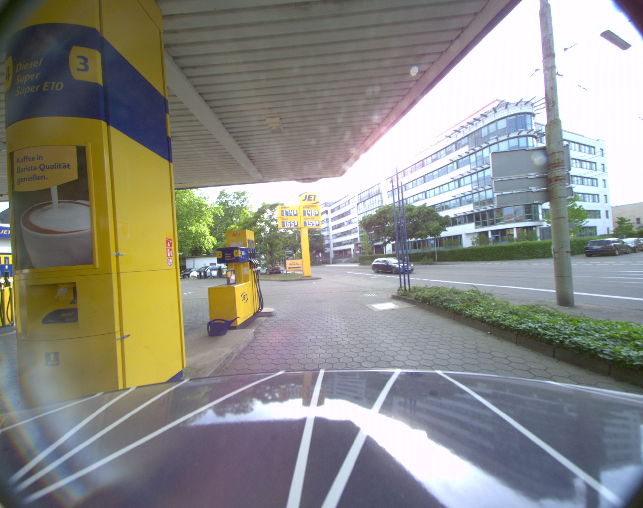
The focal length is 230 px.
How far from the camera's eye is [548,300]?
25.1 ft

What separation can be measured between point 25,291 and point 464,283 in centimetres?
1480

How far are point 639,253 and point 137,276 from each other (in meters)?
38.5

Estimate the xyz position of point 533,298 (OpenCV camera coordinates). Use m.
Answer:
(7.59, 1.51, 8.13)

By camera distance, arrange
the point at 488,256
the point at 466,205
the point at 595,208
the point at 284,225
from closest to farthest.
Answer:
the point at 284,225
the point at 488,256
the point at 466,205
the point at 595,208

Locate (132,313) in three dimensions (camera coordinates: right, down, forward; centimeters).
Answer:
(-180, 54, 214)

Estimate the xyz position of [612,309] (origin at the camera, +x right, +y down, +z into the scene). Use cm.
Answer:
(813, 147, 633)

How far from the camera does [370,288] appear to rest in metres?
12.8

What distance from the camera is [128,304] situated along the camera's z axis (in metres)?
2.11

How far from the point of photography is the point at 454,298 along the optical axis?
20.7 feet

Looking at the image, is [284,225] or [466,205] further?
[466,205]

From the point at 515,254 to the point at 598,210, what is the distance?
38.7 meters

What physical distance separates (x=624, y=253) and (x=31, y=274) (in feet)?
122

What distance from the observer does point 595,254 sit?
830 inches

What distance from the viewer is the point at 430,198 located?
42638 mm

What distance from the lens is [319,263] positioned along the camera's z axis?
213ft

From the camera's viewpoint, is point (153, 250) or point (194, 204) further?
point (194, 204)

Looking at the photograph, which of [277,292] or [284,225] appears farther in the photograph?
[284,225]

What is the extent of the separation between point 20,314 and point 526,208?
941 cm

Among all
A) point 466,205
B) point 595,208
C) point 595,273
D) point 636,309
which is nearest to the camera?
point 636,309

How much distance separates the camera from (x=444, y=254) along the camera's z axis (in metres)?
31.6

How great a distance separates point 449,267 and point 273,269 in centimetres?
2029

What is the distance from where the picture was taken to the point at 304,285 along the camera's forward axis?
660 inches
